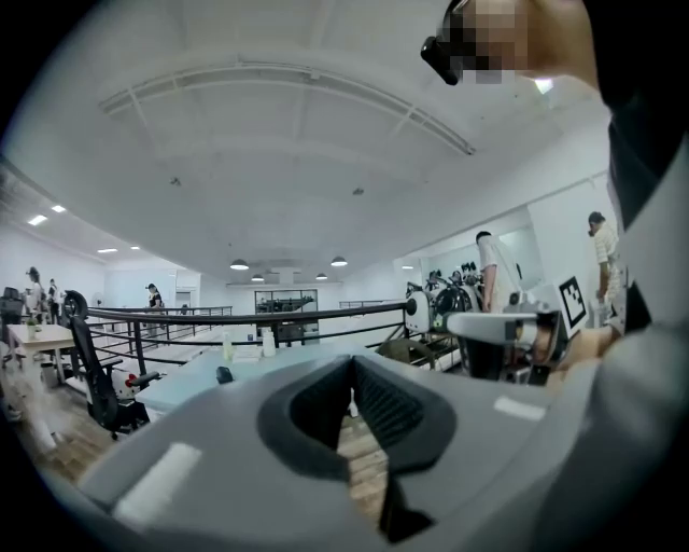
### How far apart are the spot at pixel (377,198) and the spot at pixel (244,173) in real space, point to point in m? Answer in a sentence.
The actual distance between the spot at pixel (377,198) and the spot at pixel (244,173) is close to 3.22m.

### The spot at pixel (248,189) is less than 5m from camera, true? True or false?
true

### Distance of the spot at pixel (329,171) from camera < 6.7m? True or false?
true

